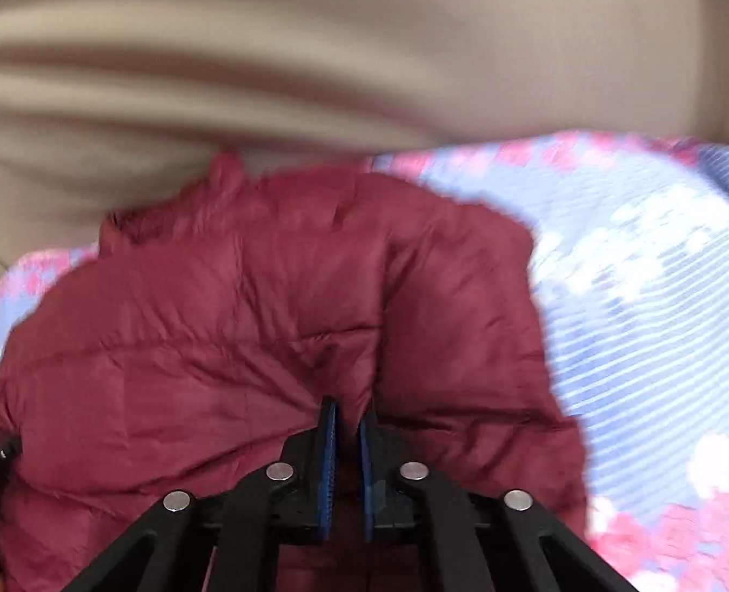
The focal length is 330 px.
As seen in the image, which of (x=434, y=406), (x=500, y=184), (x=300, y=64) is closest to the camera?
(x=434, y=406)

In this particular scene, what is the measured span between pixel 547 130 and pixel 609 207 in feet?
0.262

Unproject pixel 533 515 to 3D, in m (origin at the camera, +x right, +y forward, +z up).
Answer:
(0.040, 0.059, -0.049)

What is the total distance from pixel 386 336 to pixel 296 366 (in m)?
0.042

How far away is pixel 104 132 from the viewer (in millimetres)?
199

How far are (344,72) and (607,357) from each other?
0.236m

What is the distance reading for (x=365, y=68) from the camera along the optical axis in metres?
0.191

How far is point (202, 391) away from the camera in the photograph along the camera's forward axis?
0.144m

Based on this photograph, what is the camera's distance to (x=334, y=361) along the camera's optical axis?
5.37 inches

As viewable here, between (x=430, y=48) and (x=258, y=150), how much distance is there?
0.152 m

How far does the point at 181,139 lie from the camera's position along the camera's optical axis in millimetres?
224

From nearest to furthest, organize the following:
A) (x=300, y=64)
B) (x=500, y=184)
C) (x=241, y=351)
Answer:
(x=241, y=351)
(x=300, y=64)
(x=500, y=184)

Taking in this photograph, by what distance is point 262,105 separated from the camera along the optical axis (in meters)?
0.210

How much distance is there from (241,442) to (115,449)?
0.077 m

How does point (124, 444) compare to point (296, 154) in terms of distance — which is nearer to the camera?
point (124, 444)

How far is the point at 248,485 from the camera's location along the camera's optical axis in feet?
0.225

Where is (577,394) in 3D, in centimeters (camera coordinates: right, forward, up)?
(10.9, 14.1, -4.7)

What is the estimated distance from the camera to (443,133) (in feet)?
0.776

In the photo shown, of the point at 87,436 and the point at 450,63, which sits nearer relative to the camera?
the point at 87,436

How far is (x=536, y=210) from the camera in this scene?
212 millimetres

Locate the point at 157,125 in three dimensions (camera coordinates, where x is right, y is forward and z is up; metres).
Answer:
(-0.160, 0.207, 0.141)

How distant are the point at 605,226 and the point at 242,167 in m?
0.274

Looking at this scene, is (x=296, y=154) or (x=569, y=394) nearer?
(x=569, y=394)
